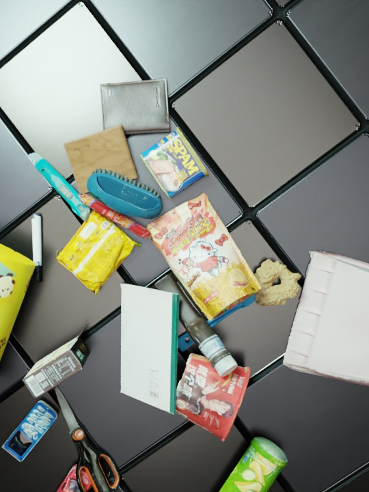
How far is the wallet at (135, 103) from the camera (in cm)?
113.6
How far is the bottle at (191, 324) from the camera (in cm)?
109.1
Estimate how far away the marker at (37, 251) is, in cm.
117.9
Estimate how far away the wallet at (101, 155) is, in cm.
114.2
